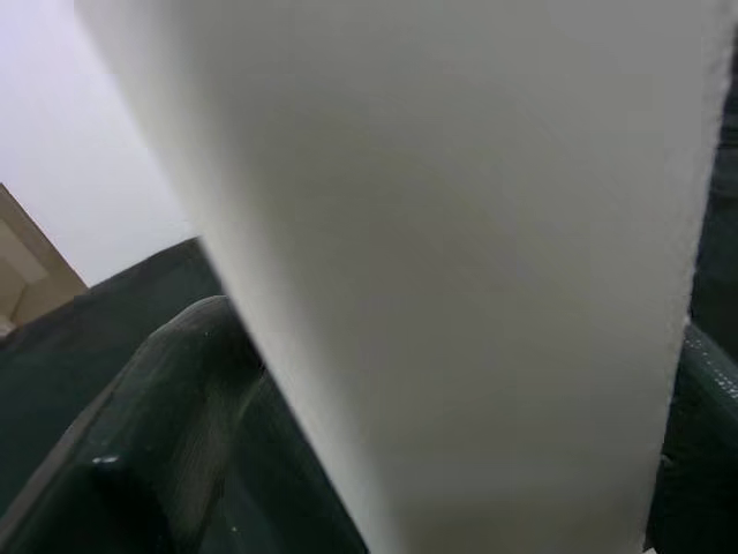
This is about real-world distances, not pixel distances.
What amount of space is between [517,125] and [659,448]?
0.048 metres

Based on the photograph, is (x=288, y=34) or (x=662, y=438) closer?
(x=288, y=34)

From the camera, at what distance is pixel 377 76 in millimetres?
40

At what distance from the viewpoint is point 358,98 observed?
41 mm

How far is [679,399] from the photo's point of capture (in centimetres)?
5.9

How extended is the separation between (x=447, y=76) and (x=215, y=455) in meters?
0.056

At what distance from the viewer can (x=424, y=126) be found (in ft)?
0.136

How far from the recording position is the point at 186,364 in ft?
0.206

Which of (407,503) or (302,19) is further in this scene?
(407,503)

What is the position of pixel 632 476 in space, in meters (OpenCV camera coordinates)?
(0.035, 0.026, 0.062)

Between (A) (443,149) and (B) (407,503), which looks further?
(B) (407,503)

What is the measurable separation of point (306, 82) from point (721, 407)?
6.0 cm

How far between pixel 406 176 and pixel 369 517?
0.050 m

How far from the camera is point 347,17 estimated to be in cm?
3.8

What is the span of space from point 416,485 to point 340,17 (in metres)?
0.055

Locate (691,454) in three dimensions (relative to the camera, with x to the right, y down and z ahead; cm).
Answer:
(4.2, 2.3, 6.0)

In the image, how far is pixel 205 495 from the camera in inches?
2.45

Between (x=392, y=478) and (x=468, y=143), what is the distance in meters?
0.044

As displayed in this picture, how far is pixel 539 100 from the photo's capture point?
3.9 centimetres

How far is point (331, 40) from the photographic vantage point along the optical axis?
38 millimetres

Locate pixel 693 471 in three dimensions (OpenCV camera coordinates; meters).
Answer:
(0.042, 0.025, 0.060)
